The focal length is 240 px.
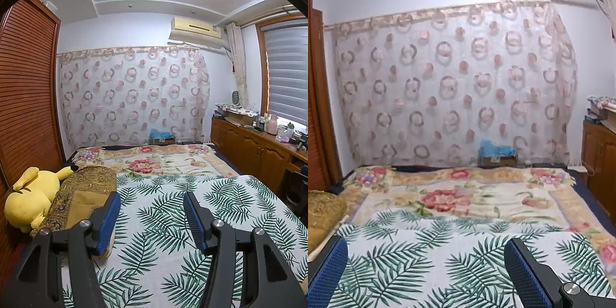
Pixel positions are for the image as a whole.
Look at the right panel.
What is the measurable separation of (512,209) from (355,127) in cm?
178.1

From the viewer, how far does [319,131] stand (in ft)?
4.035

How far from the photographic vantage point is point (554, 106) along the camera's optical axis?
199.6cm

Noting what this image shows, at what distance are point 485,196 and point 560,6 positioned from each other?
1.899 meters

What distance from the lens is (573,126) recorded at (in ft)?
6.802

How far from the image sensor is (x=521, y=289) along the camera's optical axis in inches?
3.66

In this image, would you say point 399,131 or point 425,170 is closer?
point 425,170

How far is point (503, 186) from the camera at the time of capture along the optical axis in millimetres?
1303

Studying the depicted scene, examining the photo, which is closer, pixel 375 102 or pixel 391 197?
pixel 391 197

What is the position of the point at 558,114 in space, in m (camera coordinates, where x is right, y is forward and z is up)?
(0.886, 2.012, 0.364)

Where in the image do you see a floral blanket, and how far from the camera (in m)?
(459,197), 1.207 m

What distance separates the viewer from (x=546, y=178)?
1.381 meters

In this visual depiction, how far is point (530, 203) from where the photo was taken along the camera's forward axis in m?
1.101

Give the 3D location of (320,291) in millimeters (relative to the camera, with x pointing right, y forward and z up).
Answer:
(-57, 72, -56)

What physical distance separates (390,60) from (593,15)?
6.682 feet

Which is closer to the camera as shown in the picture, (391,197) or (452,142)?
(391,197)

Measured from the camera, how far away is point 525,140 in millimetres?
2101

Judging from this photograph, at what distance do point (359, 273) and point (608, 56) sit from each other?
8.307ft
